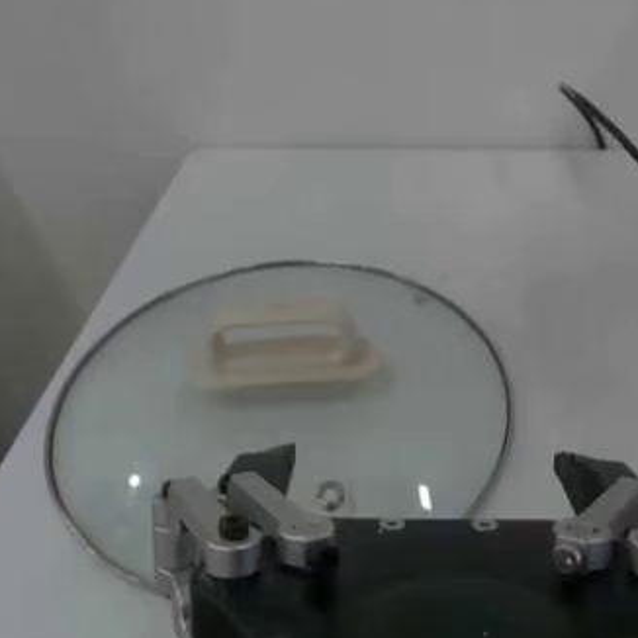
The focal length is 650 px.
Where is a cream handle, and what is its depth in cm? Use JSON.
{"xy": [288, 353], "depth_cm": 38.2}
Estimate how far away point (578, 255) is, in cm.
54.1
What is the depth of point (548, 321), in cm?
47.5
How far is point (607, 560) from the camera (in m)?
0.15
